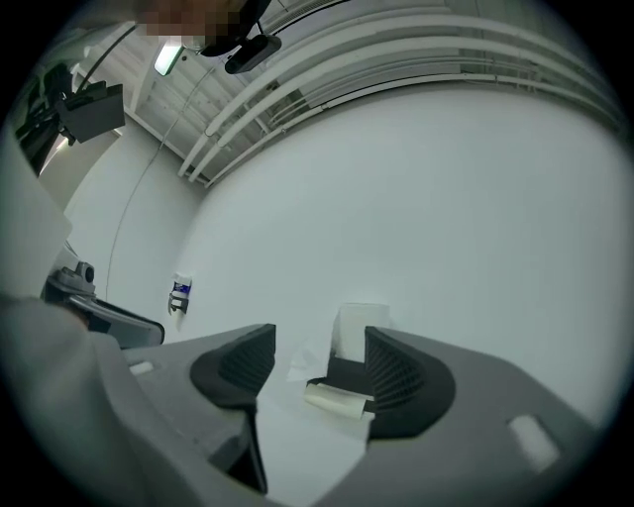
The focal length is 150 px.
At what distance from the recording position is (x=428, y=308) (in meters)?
0.243

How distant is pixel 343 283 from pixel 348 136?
0.752 m

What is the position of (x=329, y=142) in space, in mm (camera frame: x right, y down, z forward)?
(66, -606, 714)

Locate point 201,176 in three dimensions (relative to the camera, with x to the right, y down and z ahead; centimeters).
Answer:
(-188.2, -122.5, 192.0)

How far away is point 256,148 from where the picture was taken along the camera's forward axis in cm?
136.6

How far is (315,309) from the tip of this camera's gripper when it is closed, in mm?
269

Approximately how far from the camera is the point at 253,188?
3.042 ft

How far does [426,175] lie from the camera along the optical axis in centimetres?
35.3

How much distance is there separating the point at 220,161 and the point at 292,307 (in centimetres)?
242.1

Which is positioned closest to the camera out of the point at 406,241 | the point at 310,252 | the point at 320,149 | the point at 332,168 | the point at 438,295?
the point at 438,295

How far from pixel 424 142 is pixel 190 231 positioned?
7.365 feet

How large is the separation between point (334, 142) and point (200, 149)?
1787 mm

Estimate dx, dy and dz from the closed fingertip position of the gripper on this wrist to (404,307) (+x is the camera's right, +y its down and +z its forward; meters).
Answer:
(0.183, 0.059, 0.160)

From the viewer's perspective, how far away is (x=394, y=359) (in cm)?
6.2

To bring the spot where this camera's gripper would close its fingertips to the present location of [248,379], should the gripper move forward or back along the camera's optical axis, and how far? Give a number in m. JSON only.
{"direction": "back", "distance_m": 0.047}

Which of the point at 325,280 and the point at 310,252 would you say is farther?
the point at 310,252

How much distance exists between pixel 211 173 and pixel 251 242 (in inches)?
90.03

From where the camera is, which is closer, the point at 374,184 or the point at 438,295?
the point at 438,295

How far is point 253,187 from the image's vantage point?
93.6cm

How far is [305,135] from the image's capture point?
936 millimetres

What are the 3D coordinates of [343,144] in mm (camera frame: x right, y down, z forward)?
(128, -535, 641)

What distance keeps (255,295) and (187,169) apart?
259.9 cm

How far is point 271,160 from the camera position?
1007 millimetres

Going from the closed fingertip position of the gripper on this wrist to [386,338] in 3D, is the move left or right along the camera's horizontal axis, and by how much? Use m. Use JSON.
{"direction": "right", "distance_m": 0.047}

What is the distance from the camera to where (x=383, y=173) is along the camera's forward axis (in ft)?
1.428

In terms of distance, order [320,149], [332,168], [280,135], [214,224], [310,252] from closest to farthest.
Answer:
[310,252]
[332,168]
[320,149]
[214,224]
[280,135]

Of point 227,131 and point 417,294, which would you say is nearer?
point 417,294
